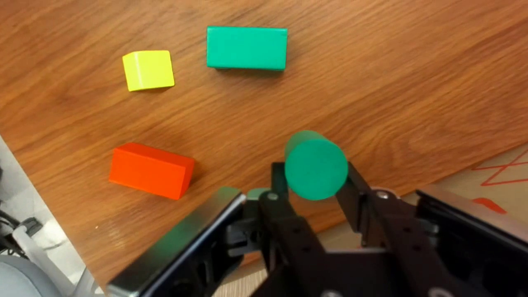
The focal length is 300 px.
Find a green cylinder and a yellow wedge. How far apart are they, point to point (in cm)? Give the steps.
Green cylinder: at (317, 168), depth ≈ 14.8 cm
Yellow wedge: at (149, 69), depth ≈ 24.3 cm
Difference across the image ≈ 13.9 cm
Depth difference = 24.3 − 14.8 = 9.5 cm
Total distance = √(difference across the image² + depth difference²) = √(13.9² + 9.5²) = 16.8 cm
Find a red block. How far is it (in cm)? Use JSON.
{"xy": [144, 173], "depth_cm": 24.3}
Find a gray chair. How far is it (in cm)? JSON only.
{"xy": [19, 274], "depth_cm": 71.0}
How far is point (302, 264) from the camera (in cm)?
8.0
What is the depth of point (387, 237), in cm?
9.5
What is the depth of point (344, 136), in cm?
25.9
